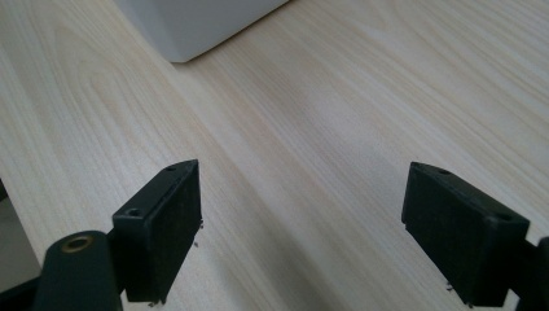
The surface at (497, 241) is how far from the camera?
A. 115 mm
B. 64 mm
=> B. 64 mm
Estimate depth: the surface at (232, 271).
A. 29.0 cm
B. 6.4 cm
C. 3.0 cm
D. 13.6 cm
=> D. 13.6 cm
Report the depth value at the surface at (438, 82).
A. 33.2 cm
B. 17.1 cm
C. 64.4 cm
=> B. 17.1 cm
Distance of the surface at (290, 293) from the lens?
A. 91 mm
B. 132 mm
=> B. 132 mm
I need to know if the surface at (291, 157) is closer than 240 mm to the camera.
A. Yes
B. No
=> A. Yes
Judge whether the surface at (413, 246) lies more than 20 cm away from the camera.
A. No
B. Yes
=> A. No
